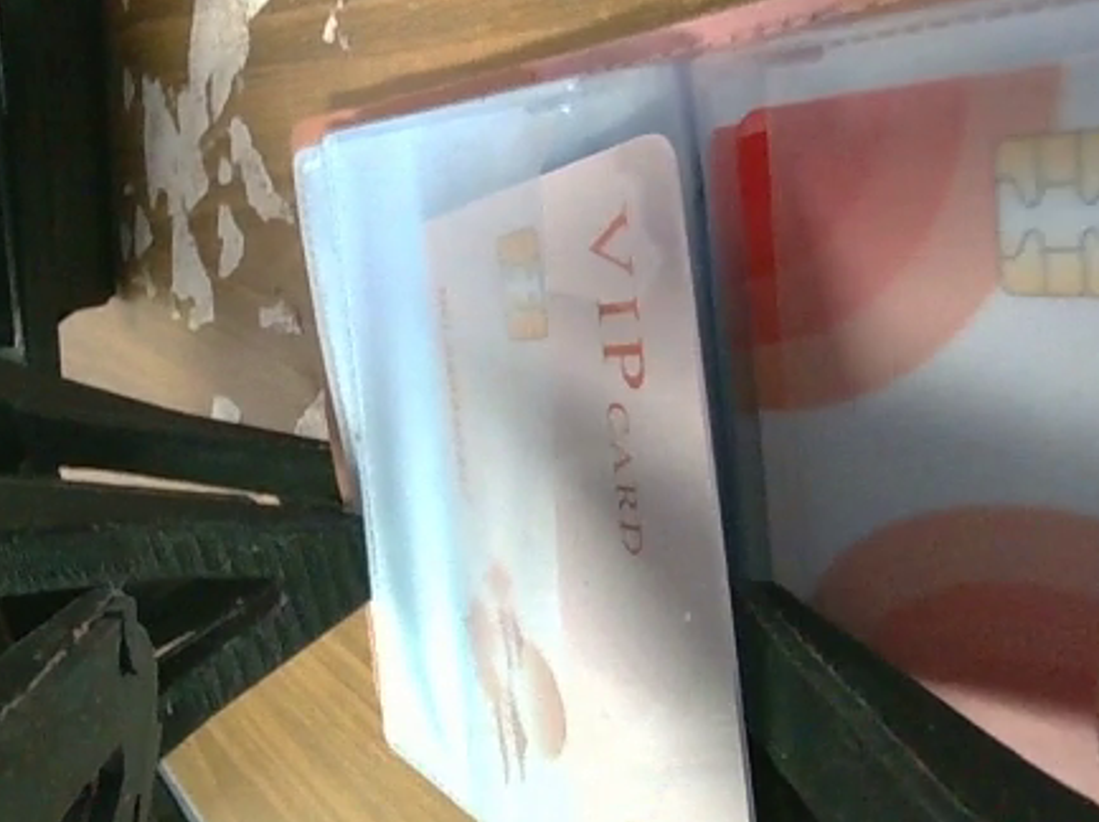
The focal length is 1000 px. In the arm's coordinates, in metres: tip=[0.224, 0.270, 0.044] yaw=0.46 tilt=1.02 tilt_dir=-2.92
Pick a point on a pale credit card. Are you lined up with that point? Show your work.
Pale credit card: pixel (605, 739)
Spot straight below the gripper: (568, 591)
Offset right in the picture ≈ 0.008 m
Offset up in the picture ≈ -0.013 m
Picture right, in the arm's axes = (cos(yaw), sin(yaw)) = (cos(0.46), sin(0.46)) = (0.896, 0.444)
Picture up, in the arm's axes = (-sin(yaw), cos(yaw)) = (-0.444, 0.896)
Move = offset right × picture right + offset up × picture up = 0.008 × (0.896, 0.444) + (-0.013) × (-0.444, 0.896) = (0.013, -0.008) m
Goal = tip + move = (0.224, 0.270) + (0.013, -0.008) = (0.237, 0.262) m
Length of the move = √(0.013² + (-0.008)²) = 0.015 m
Lined up (within 0.02 m)? 0.015 < 0.02, so yes
